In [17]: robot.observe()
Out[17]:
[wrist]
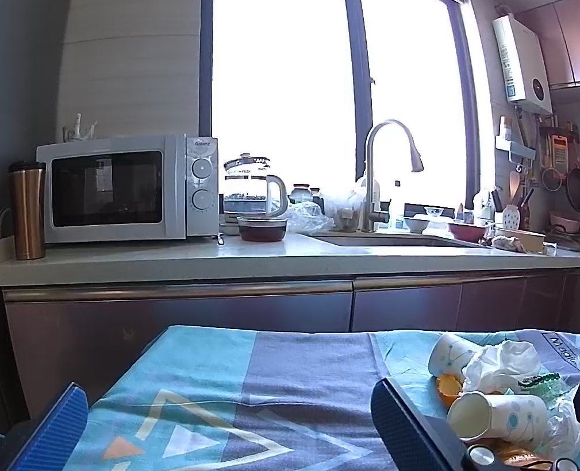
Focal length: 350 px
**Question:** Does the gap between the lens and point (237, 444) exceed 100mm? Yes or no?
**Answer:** Yes

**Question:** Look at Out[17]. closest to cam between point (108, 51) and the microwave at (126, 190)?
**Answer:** The microwave at (126, 190)

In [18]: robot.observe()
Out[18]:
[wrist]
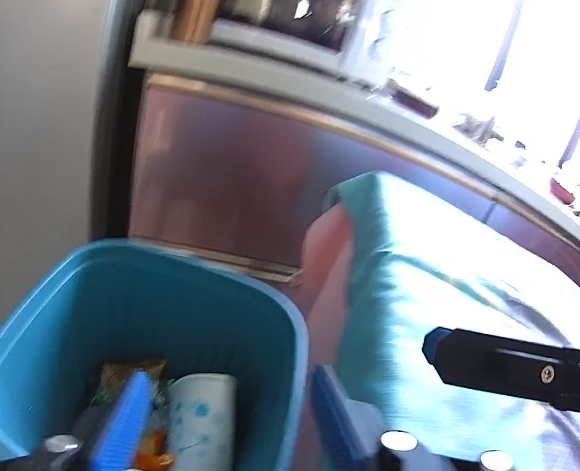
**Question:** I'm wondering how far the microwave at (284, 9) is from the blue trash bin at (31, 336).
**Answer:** 705mm

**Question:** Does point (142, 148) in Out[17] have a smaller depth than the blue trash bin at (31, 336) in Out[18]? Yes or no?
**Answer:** No

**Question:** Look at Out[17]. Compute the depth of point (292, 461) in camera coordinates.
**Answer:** 231mm

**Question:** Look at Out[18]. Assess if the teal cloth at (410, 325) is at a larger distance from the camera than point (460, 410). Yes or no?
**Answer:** Yes

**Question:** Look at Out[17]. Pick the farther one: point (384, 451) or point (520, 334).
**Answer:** Point (520, 334)

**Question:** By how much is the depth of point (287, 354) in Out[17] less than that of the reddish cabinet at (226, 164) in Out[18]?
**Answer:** 152mm

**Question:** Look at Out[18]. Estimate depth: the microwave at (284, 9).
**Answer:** 616mm

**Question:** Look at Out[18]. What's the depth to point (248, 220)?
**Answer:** 647mm

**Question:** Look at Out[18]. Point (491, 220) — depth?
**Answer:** 720mm

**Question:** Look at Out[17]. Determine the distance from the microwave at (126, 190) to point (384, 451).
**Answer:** 737mm

